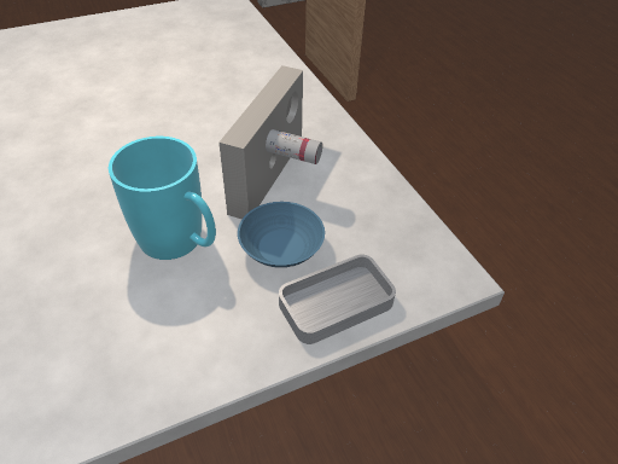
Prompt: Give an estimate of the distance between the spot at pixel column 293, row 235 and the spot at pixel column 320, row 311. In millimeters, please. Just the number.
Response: 122

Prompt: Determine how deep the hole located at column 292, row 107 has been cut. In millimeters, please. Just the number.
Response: 10

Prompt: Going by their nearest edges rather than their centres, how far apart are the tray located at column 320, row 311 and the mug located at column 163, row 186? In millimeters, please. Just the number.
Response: 95

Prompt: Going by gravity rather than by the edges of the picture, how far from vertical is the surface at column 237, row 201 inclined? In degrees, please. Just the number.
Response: 0

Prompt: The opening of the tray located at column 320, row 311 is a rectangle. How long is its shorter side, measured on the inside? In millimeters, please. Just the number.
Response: 65

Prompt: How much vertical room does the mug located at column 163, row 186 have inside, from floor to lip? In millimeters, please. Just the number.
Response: 118

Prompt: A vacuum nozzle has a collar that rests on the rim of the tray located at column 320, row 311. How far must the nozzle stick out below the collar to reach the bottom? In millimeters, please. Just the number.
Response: 18

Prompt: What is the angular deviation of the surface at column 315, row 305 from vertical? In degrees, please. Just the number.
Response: 90

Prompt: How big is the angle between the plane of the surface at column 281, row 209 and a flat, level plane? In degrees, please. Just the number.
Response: 58

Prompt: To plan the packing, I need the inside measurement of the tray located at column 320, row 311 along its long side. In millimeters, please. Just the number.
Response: 116

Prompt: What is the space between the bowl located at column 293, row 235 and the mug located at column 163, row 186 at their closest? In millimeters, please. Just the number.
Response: 30

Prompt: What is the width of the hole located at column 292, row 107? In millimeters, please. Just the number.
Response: 44

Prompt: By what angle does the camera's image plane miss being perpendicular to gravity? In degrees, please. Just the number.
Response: 43

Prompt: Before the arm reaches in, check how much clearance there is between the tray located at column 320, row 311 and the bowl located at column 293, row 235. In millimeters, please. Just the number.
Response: 17

